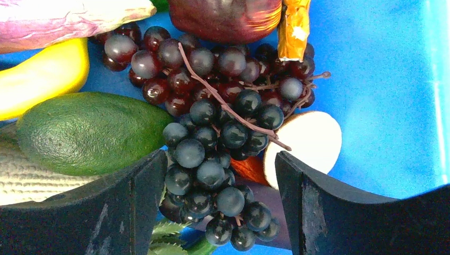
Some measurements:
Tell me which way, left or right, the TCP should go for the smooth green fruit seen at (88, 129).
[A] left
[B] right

[A]

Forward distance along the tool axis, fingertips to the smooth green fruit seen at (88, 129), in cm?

0.8 centimetres.

